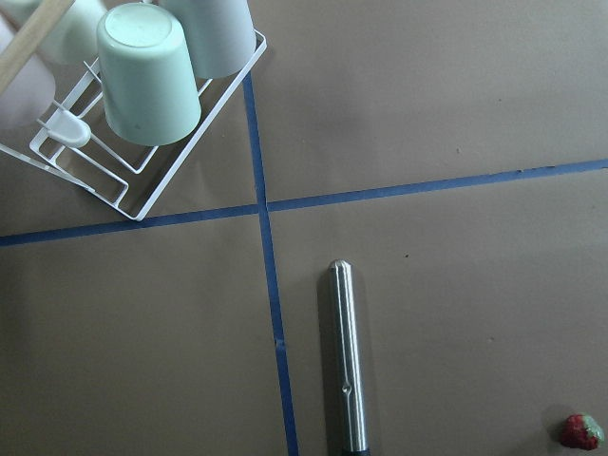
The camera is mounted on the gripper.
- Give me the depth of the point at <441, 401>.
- Roughly 42.3 centimetres.
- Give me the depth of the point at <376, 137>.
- Roughly 45.1 centimetres.
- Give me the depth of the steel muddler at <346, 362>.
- Roughly 40.8 centimetres.
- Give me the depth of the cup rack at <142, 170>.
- Roughly 44.1 centimetres.
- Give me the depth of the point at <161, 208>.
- Roughly 43.8 centimetres.
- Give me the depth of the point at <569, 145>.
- Roughly 45.4 centimetres.
